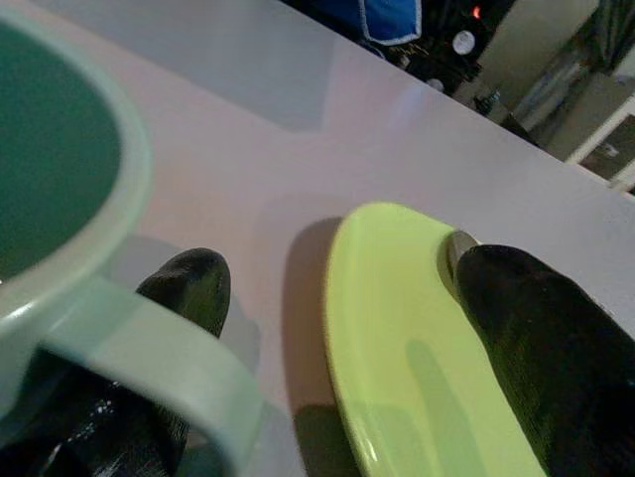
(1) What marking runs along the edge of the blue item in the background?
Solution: A pale border
(2) what is distance between the mug handle at x=148, y=338 and the point at x=122, y=135
Solution: About 4.0 cm
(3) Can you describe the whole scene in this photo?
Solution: A pale green mug and a yellow-green dish sit on a light-coloured tabletop, with two dark gripper fingers reaching in from the bottom. The right finger is against the edge of the dish. Beyond the table there is a cluttered background with a blue item and a small red glow.
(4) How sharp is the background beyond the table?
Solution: Blurry and grainy
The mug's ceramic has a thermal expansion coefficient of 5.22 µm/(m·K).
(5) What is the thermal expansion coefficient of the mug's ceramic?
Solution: The mug's ceramic has a thermal expansion coefficient of 5.22 µm/(m·K).
